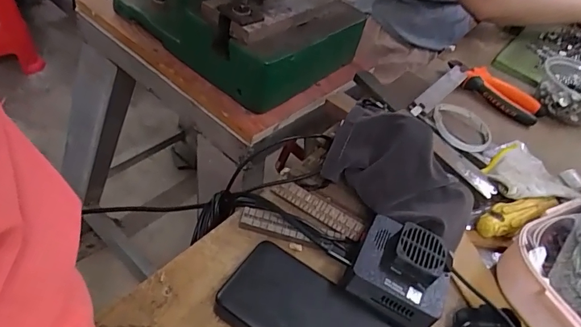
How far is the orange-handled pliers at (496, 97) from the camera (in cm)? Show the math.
Opposite edges: (448, 61), (537, 117)
Actual span across the view ≈ 15.6 cm
Apparent span = √((537 - 448)² + (117 - 61)²) = 105 px
Focal length ≈ 420 px
Depth = focal length × actual span / apparent span = 420 × 15.6 / 105 = 62.4 cm
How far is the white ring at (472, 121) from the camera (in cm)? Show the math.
Opposite edges: (432, 111), (490, 144)
Actual span across the view ≈ 8.5 cm
Apparent span = √((490 - 432)² + (144 - 111)²) = 67 px
Depth = focal length × actual span / apparent span = 420 × 8.5 / 67 = 53.3 cm
